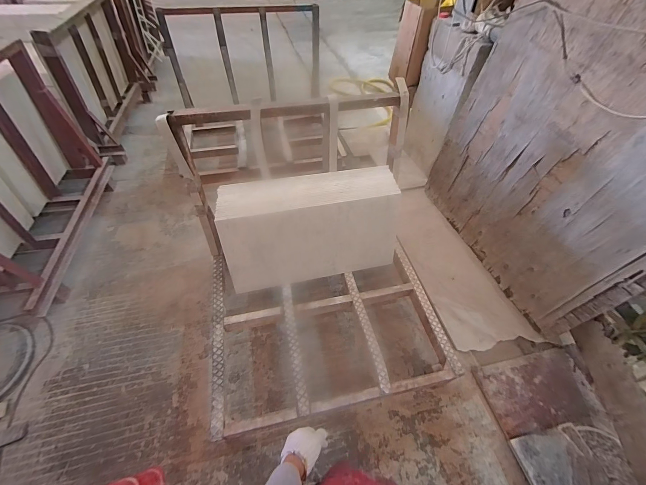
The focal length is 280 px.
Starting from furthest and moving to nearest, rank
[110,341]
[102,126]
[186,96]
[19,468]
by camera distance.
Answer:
[186,96]
[102,126]
[110,341]
[19,468]

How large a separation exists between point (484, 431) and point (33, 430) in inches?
70.26

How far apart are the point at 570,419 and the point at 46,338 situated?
2.34 metres

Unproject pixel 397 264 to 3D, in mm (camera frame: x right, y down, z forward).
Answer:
(370, 111, 1384)

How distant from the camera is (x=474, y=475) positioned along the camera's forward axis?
104.9 cm

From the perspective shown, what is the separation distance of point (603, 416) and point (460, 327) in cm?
61.7

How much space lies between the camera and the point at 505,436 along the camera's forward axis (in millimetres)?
1121

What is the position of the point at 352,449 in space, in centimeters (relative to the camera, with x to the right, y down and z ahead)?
(11.6, 81.2, 109.1)

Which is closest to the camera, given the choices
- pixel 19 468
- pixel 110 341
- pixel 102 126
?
pixel 19 468

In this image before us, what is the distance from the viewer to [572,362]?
1.30 metres

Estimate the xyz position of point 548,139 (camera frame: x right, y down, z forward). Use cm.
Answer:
(97.7, -44.5, 120.6)

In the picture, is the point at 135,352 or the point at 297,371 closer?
the point at 297,371

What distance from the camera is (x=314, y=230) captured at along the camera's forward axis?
1.20 metres

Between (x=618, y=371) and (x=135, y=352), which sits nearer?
(x=618, y=371)

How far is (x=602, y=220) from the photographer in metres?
1.06

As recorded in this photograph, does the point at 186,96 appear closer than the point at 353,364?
No

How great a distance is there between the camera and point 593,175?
42.10 inches

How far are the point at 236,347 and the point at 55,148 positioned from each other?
1.59m

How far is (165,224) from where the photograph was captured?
174.7cm

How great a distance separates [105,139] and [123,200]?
492 millimetres

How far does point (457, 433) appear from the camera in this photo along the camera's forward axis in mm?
1130

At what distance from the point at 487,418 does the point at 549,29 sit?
1.62 m

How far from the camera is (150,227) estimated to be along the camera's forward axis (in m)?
1.71
